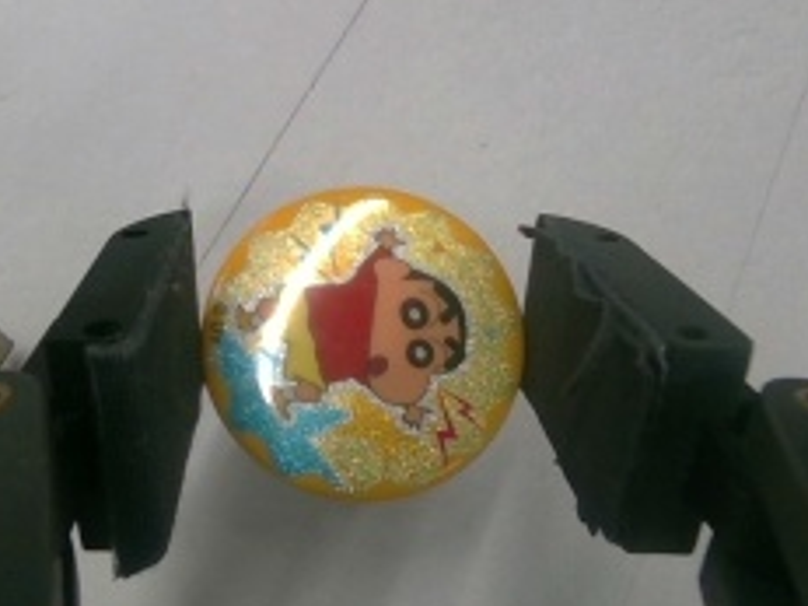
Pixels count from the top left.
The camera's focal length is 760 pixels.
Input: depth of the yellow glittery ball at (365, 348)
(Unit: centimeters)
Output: The camera is 9.3 centimeters from the yellow glittery ball at (365, 348).
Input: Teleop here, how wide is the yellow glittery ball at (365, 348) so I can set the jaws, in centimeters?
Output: It's about 3.9 centimeters across.
